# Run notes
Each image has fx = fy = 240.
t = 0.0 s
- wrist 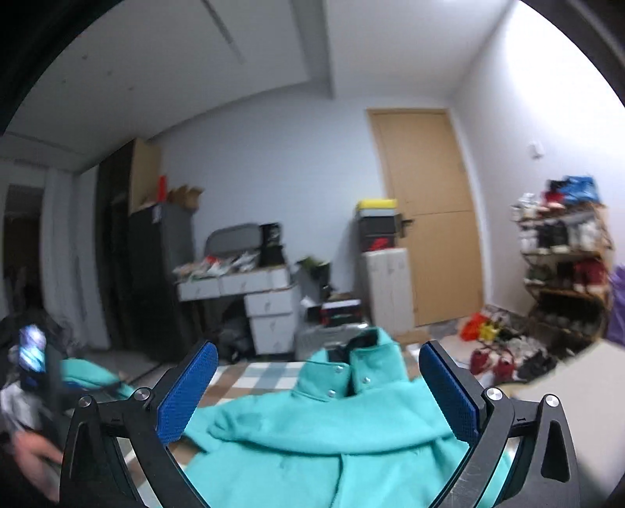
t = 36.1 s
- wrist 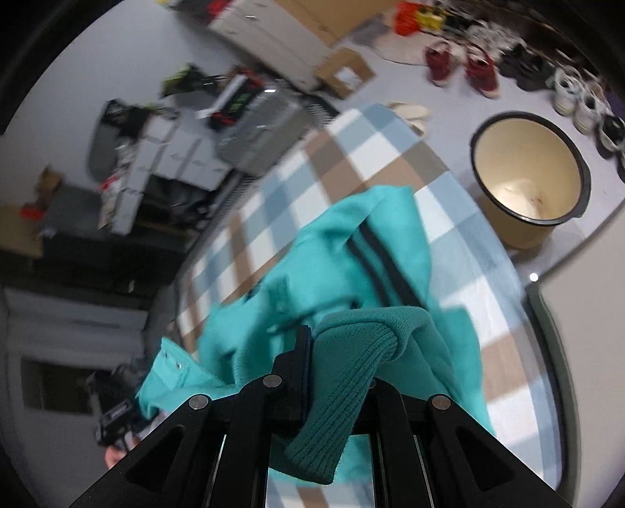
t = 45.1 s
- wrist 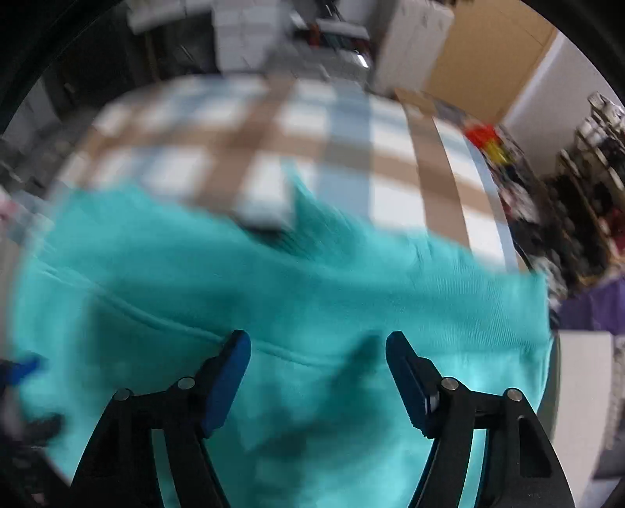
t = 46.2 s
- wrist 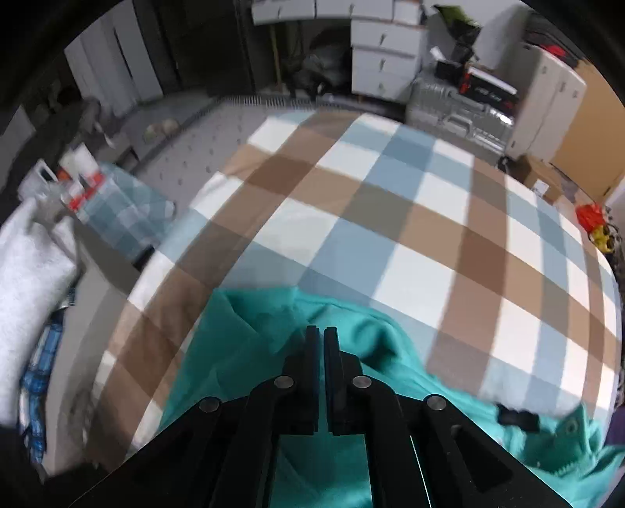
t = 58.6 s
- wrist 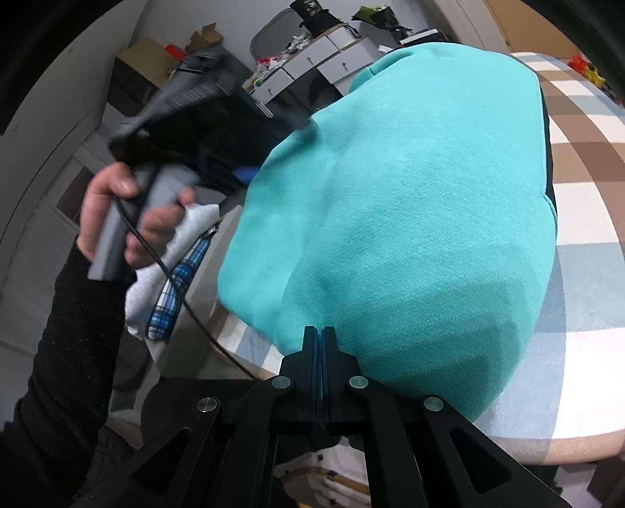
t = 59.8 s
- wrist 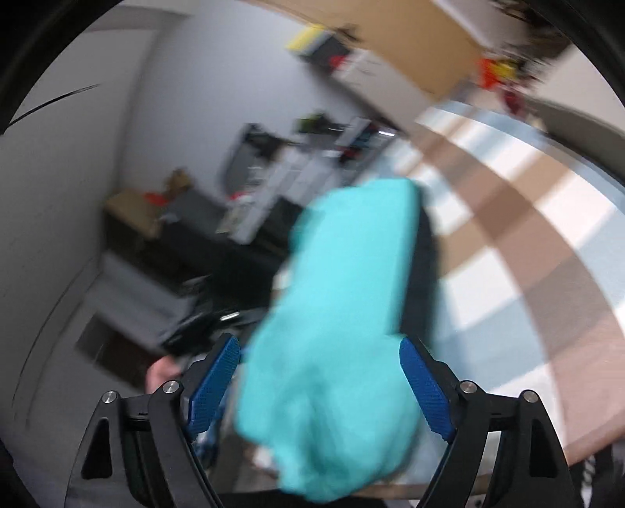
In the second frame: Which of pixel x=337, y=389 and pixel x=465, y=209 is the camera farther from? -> pixel x=465, y=209
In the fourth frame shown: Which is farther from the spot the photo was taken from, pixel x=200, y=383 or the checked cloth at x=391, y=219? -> the checked cloth at x=391, y=219
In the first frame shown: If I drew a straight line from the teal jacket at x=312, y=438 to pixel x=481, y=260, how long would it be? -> 2.43 m
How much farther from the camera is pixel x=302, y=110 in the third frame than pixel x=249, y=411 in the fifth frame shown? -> 0.24 m
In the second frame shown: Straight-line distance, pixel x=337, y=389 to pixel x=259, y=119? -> 1.15 m
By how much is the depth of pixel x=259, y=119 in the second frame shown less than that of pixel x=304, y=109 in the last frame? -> 0.78 m
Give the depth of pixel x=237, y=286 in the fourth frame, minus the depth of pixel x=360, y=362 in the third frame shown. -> 0.05 m
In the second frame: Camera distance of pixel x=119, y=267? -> 1.70 m
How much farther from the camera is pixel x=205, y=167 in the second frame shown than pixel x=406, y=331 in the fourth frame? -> 1.12 m
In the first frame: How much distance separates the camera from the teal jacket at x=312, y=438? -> 0.35 m
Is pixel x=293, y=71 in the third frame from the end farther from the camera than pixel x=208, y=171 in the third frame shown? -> yep
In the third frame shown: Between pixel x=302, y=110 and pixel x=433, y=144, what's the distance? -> 0.21 m
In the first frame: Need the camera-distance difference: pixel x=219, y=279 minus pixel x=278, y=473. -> 1.43 m
